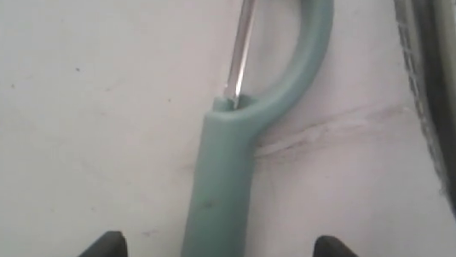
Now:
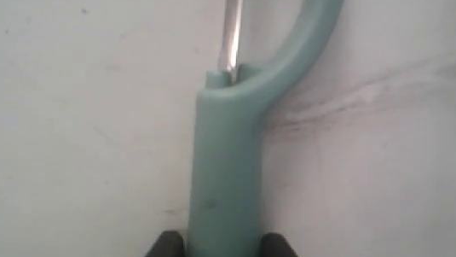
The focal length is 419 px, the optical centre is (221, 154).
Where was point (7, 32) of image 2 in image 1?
[15, 85]
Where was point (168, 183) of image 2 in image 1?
[146, 209]
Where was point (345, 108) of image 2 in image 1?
[293, 146]
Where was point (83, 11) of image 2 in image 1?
[78, 69]
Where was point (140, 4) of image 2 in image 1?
[124, 63]
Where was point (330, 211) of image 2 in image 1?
[284, 232]
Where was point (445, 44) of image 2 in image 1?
[372, 95]
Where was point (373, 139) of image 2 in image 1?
[318, 171]
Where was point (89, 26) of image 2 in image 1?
[82, 80]
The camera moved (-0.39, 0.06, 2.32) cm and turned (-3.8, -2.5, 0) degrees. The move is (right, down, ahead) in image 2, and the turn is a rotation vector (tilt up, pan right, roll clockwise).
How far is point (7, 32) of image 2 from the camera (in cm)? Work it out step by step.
Match in image 1: (15, 85)
Lens distortion: small
Corrected for the turn = (15, 85) rotated by (3.8, 2.5, 0) degrees = (35, 58)
Parallax in x = 35 - 7 = 28 px
Pixels from centre = 35 - 221 = -186 px
Depth = (focal length * move right - pixels from centre * move ahead) / parallax = (419 * (-0.39) - (-186) * 2.32) / 28 = (-163.41 - (-431.52)) / 28 = 268.11 / 28 = 9.6 cm
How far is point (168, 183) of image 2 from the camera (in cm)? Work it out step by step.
Match in image 1: (146, 209)
Lens distortion: small
Corrected for the turn = (146, 209) rotated by (3.8, 2.5, 0) degrees = (165, 181)
Parallax in x = 165 - 168 = -3 px, too small to triangulate
Estimated depth ≈ 11.5 cm
